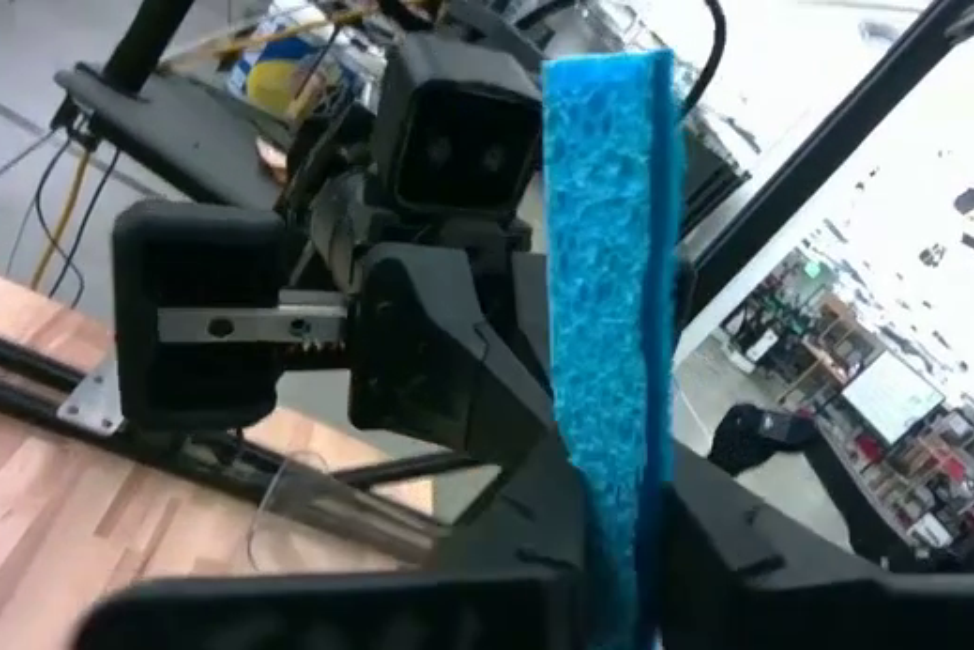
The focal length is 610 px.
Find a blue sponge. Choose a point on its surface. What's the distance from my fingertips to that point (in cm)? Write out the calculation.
Where the fingertips would meet: at (619, 450), depth ~ 11.0 cm
Blue sponge: at (614, 139), depth ~ 7.4 cm
Ahead = object depth - fingertip depth = 7.4 - 11.0 = -3.6 cm
Right of the fingertips ~ -0.4 cm
Down from the fingertips ~ -4.4 cm
Distance = sqrt(ahead**2 + right**2 + down**2) = sqrt((-3.6)**2 + (-0.4)**2 + (-4.4)**2) = 5.7 cm
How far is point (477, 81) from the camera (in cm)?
19.1
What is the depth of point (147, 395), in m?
0.169
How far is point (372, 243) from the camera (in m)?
0.208
